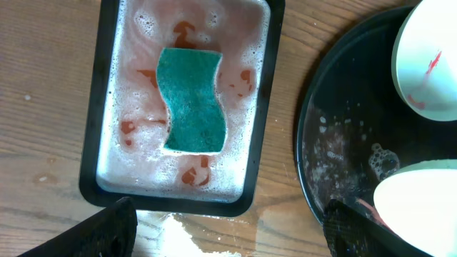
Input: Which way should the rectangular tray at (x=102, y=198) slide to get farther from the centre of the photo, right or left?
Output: Left
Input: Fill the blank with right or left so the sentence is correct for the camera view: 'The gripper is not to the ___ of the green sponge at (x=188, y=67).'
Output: Left
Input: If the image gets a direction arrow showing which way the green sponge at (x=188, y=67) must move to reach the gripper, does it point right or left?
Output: Right
